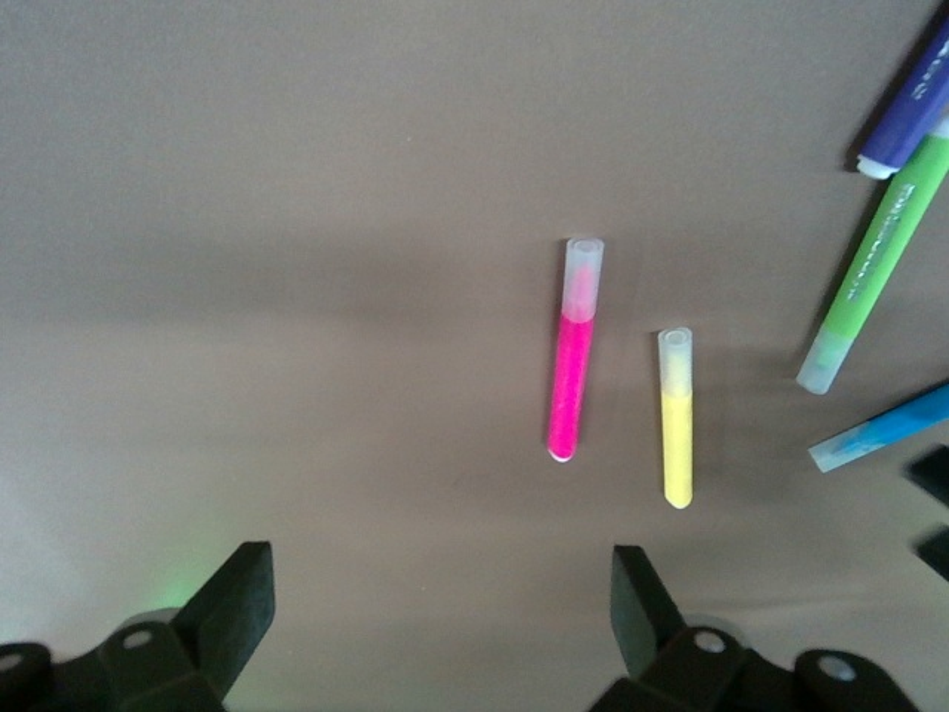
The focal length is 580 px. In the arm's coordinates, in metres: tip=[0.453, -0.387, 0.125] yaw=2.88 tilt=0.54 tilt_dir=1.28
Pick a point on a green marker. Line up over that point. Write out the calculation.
Green marker: pixel (911, 192)
Going straight down, the gripper lands at: (459, 322)
Gap right in the image ≈ 0.181 m
Gap up in the image ≈ 0.068 m
Image right, in the arm's axes = (cos(yaw), sin(yaw)) = (cos(2.88), sin(2.88)) = (-0.966, 0.259)
Image up, in the arm's axes = (-sin(yaw), cos(yaw)) = (-0.259, -0.966)
Move = gap right × image right + gap up × image up = 0.181 × (-0.966, 0.259) + 0.068 × (-0.259, -0.966) = (-0.192, -0.019) m
Goal = tip + move = (0.453, -0.387) + (-0.192, -0.019) = (0.261, -0.406) m
Length of the move = √((-0.192)² + (-0.019)²) = 0.193 m
Already lined up (within 0.02 m)? 0.193 ≥ 0.02, so no
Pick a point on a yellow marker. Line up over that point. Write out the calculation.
Yellow marker: pixel (673, 340)
Going straight down, the gripper lands at: (459, 322)
Gap right in the image ≈ 0.104 m
Gap up in the image ≈ -0.009 m
Image right, in the arm's axes = (cos(yaw), sin(yaw)) = (cos(2.88), sin(2.88)) = (-0.966, 0.259)
Image up, in the arm's axes = (-sin(yaw), cos(yaw)) = (-0.259, -0.966)
Move = gap right × image right + gap up × image up = 0.104 × (-0.966, 0.259) + (-0.009) × (-0.259, -0.966) = (-0.098, 0.036) m
Goal = tip + move = (0.453, -0.387) + (-0.098, 0.036) = (0.355, -0.351) m
Length of the move = √((-0.098)² + 0.036²) = 0.104 m
Already lined up (within 0.02 m)? 0.104 ≥ 0.02, so no
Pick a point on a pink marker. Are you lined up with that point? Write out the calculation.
Pink marker: pixel (584, 251)
Going straight down, the gripper lands at: (459, 322)
Gap right in the image ≈ 0.055 m
Gap up in the image ≈ 0.042 m
Image right, in the arm's axes = (cos(yaw), sin(yaw)) = (cos(2.88), sin(2.88)) = (-0.966, 0.259)
Image up, in the arm's axes = (-sin(yaw), cos(yaw)) = (-0.259, -0.966)
Move = gap right × image right + gap up × image up = 0.055 × (-0.966, 0.259) + 0.042 × (-0.259, -0.966) = (-0.064, -0.026) m
Goal = tip + move = (0.453, -0.387) + (-0.064, -0.026) = (0.389, -0.413) m
Length of the move = √((-0.064)² + (-0.026)²) = 0.069 m
Lined up (within 0.02 m)? 0.069 ≥ 0.02, so no
